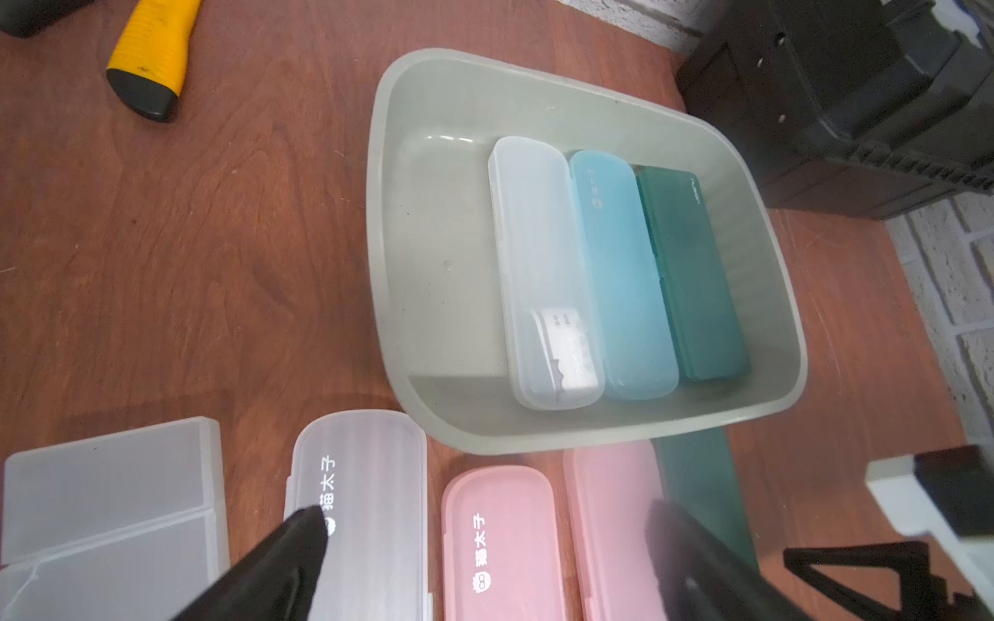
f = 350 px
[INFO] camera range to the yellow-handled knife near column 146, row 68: 218mm
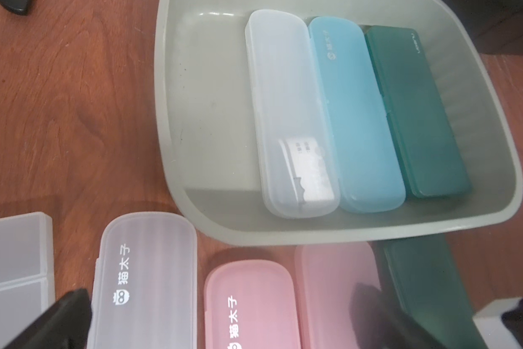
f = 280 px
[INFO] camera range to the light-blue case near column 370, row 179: 282mm
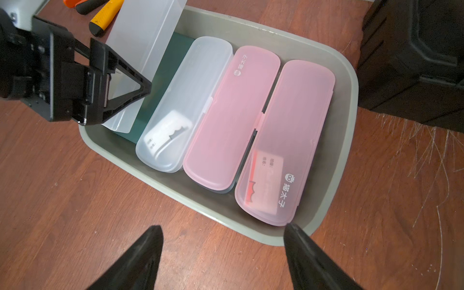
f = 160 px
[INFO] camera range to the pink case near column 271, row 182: 199mm
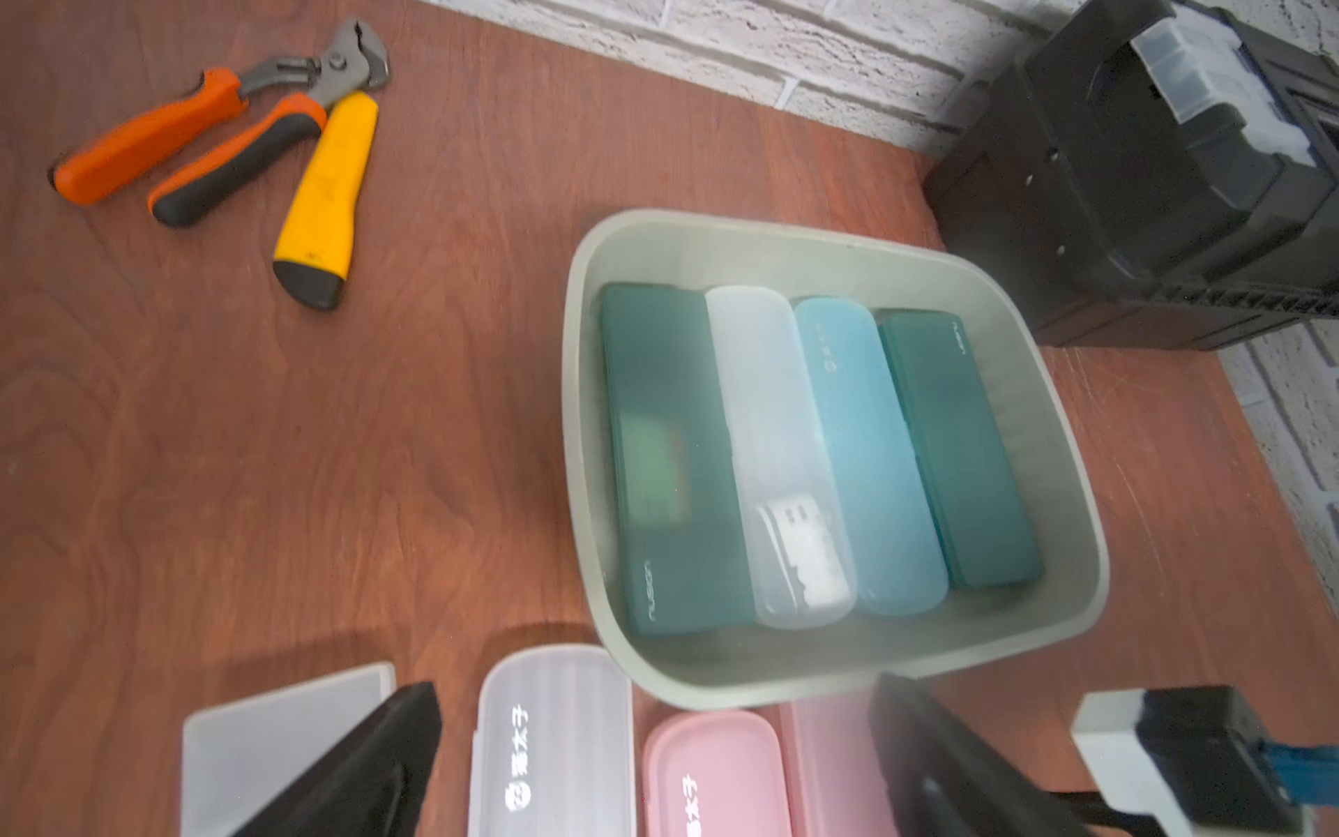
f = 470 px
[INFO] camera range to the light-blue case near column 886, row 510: 316mm
